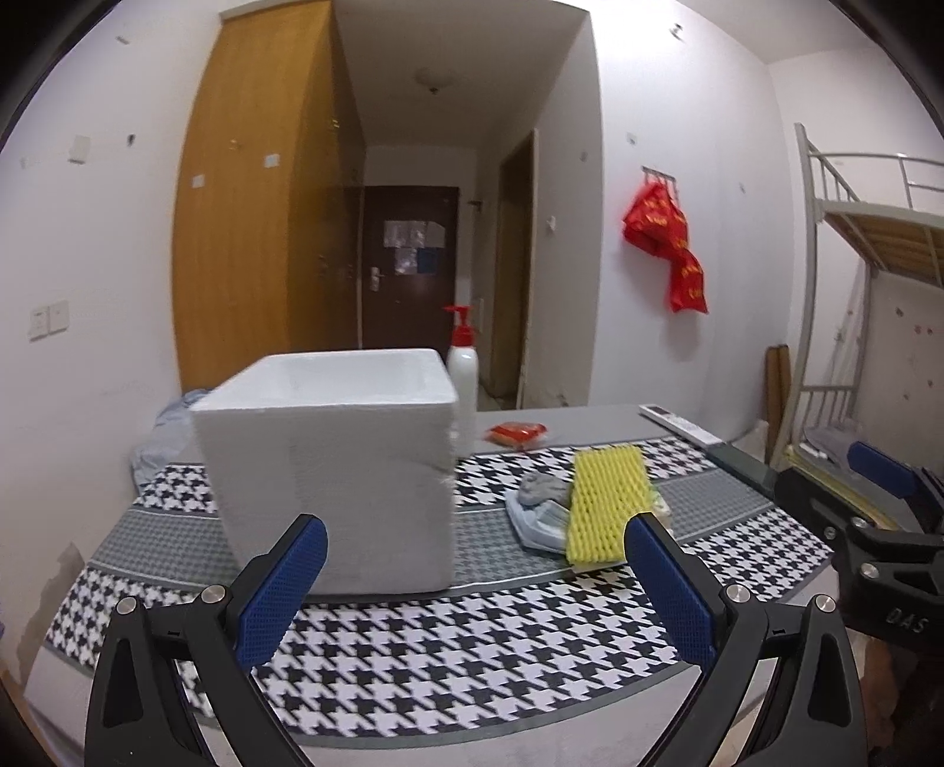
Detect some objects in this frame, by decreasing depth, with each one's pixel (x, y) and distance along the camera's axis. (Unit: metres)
- brown door: [409, 244]; 3.544 m
- brown door: [511, 301]; 2.855 m
- red plastic bag: [687, 284]; 1.354 m
- wooden wardrobe: [266, 220]; 1.122 m
- white remote control: [679, 426]; 0.570 m
- red snack packet: [519, 436]; 0.514 m
- white pump bottle: [462, 359]; 0.449 m
- gray cloth: [536, 488]; 0.357 m
- yellow foam net: [612, 485]; 0.306 m
- white foam box: [360, 442]; 0.207 m

